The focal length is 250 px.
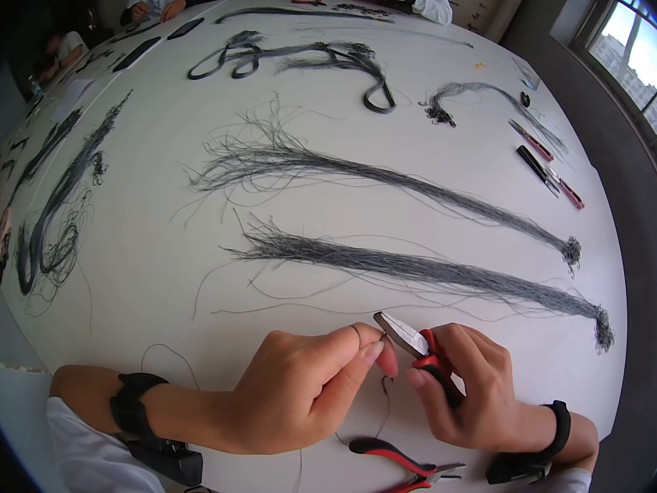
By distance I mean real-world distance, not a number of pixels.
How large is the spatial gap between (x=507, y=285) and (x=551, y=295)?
8.4 cm

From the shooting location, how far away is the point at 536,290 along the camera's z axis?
0.208 metres

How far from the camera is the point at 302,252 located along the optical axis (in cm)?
20.6

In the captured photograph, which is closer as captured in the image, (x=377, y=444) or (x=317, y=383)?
(x=317, y=383)

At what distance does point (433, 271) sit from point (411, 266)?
0.85 inches

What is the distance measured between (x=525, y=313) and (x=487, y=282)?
0.221 ft

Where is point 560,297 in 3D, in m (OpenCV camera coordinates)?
(0.283, 0.063, 0.207)

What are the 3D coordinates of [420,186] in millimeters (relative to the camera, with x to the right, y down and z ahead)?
(93, -61, 240)

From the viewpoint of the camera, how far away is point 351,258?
0.207 metres

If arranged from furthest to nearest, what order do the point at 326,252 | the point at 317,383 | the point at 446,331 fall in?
the point at 326,252 > the point at 446,331 > the point at 317,383

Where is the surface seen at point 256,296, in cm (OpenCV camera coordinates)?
(-5.9, 4.0, 19.7)

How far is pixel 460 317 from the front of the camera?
0.649 feet

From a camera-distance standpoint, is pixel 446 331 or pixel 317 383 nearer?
pixel 317 383

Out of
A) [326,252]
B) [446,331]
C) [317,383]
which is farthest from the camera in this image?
[326,252]

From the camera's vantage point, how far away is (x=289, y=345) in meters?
0.122

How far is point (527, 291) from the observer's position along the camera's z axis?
208 mm

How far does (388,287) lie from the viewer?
0.671ft

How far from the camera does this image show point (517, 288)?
8.22 inches

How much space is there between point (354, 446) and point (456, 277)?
17.3 cm

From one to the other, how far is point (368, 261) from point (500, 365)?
5.19 inches

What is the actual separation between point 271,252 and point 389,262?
0.100 metres

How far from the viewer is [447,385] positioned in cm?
12.9

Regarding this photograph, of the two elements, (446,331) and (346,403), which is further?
(446,331)
